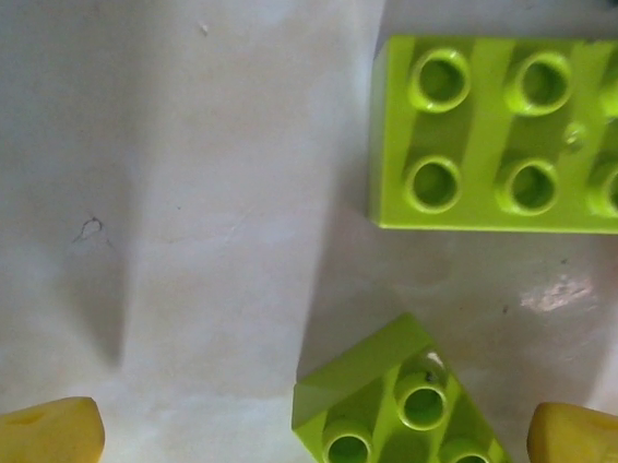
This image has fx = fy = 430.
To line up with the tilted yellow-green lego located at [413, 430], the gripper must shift right.
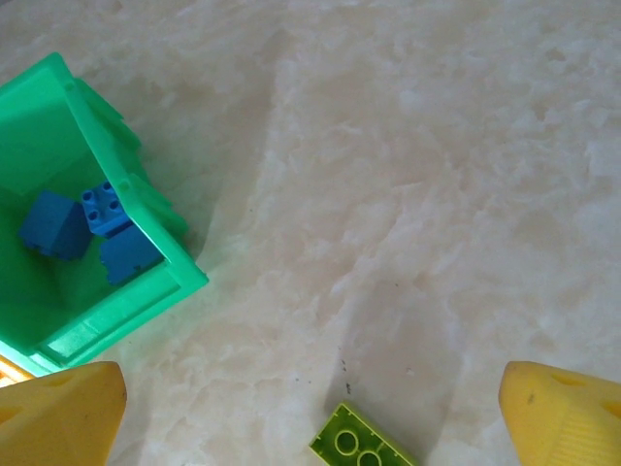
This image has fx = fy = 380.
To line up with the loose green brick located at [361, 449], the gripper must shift right.
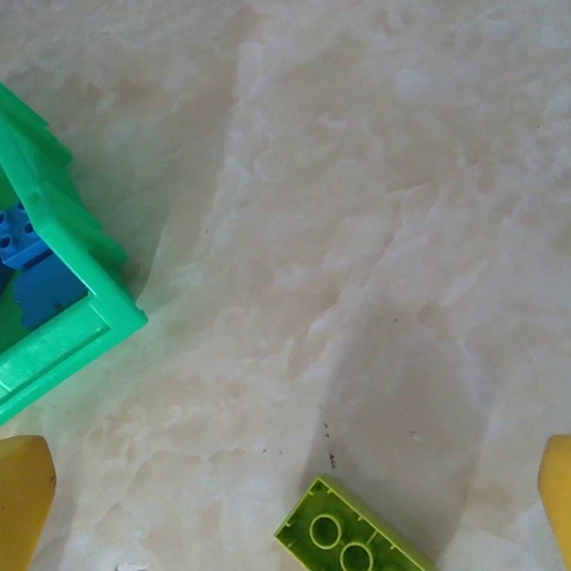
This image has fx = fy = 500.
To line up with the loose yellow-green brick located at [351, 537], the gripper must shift right.
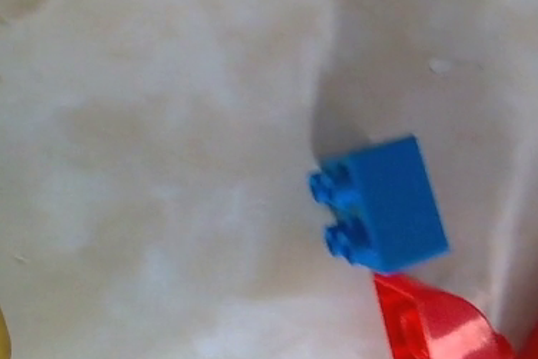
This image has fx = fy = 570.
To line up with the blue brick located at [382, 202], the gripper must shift right.
